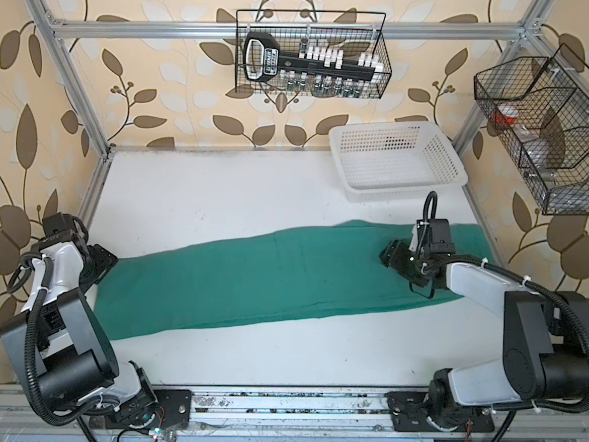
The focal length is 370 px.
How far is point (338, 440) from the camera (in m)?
0.725
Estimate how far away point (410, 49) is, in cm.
99.2
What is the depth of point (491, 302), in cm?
55.2
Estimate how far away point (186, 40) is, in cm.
97.8
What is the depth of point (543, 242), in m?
0.904
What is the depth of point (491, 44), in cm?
98.4
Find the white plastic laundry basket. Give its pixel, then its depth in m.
(374, 161), 1.195 m
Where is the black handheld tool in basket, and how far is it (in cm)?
(263, 58), 86.0 cm
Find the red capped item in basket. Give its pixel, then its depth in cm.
(504, 113), 89.0 cm
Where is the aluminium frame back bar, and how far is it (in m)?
(63, 30), 0.928 m
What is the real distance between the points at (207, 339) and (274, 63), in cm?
66.2
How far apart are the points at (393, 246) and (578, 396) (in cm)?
45.4
